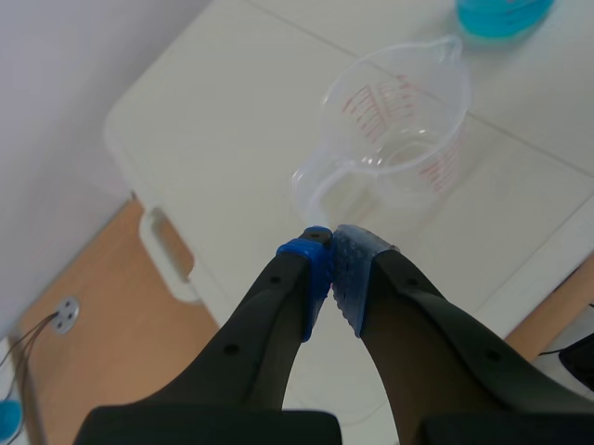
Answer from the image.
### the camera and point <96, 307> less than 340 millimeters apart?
no

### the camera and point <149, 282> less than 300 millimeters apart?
no

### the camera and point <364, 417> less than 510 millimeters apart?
yes

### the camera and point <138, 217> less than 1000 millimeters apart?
yes

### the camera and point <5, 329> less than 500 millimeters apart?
no

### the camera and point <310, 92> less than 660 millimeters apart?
yes

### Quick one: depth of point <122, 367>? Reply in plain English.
Around 622 millimeters.

